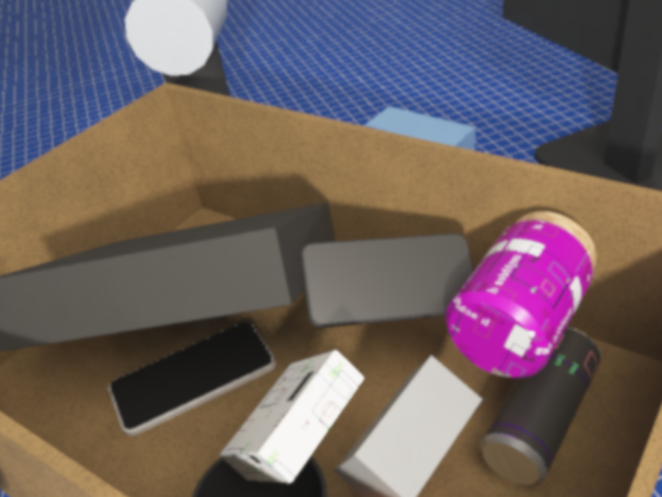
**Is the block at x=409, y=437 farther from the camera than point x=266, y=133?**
no

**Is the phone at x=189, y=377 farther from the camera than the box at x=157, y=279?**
yes

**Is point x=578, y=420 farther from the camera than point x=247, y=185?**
no

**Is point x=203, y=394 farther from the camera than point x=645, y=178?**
no

